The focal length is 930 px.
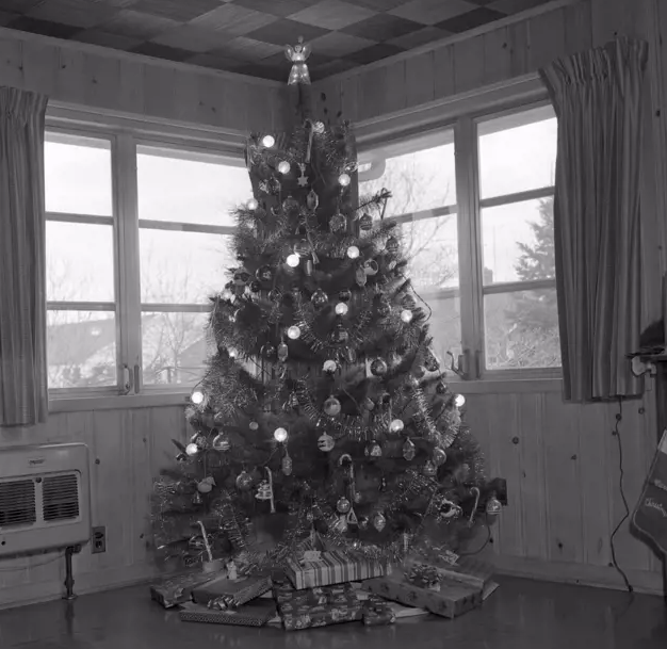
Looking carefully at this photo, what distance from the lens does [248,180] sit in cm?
477

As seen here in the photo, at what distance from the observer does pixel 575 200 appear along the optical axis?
3.65 meters

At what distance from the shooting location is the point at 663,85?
3.51 meters

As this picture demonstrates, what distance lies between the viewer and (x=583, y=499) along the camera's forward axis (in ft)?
12.3

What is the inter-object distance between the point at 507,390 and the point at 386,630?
4.23 ft

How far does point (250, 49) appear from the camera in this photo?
4322mm

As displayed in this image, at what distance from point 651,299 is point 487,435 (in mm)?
974

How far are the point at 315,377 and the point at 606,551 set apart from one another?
52.9 inches

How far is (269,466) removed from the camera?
357cm

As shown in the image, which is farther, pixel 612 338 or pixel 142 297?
pixel 142 297

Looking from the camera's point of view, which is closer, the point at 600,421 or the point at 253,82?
the point at 600,421

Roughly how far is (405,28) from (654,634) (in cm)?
266

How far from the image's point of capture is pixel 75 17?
382cm

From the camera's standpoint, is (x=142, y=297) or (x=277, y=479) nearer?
(x=277, y=479)

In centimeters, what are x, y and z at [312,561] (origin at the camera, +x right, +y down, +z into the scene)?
(-8, 90, 352)

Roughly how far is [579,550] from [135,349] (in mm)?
2114

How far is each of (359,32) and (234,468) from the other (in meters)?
2.00

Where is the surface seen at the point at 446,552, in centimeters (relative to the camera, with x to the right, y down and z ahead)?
(46, 92, 374)

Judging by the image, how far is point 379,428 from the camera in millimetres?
3509

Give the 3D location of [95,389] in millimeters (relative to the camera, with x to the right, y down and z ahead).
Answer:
(-1059, 289, 4123)

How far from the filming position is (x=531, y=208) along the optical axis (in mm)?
4003
